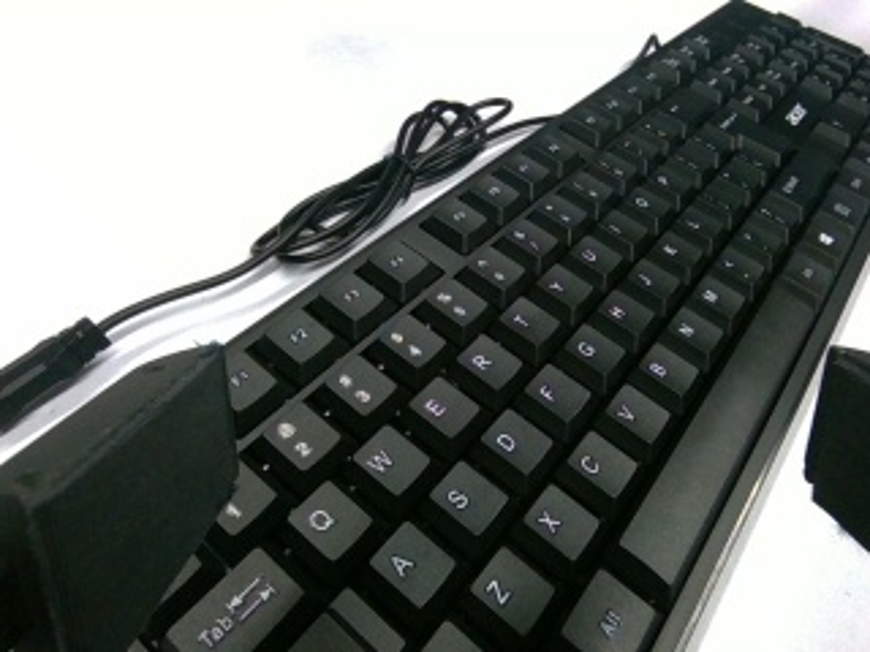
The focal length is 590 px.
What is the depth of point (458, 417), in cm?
14.6
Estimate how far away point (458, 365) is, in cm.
15.6
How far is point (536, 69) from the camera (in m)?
0.304
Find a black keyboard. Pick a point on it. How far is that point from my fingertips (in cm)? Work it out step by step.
Where the fingertips would meet: pixel (517, 365), depth ≈ 11.4 cm
Black keyboard: pixel (517, 392), depth ≈ 15.8 cm
Forward = object depth - fingertip depth = 15.8 - 11.4 = 4.4 cm
Right of the fingertips ≈ 0.4 cm
Down from the fingertips ≈ 1.0 cm
Total distance = √(forward² + right² + down²) = √(4.4² + 0.4² + 1.0²) = 4.5 cm
